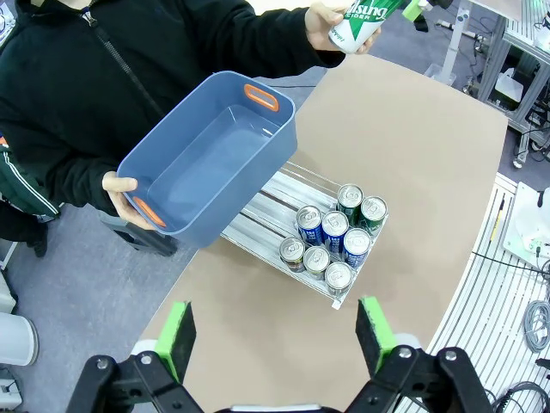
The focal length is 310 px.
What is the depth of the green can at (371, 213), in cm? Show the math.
Physical size ≈ 5.1 cm
Edge pixels: (361, 208), (384, 220)
Size in pixels = sqrt((384 - 361)^2 + (220 - 208)^2) = 26 px
Depth = focal length * physical size / size in pixels = 310 * 5.1 / 26 = 60.8 cm
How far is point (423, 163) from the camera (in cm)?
74.6
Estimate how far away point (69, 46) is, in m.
0.433
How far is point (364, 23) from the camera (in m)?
0.368
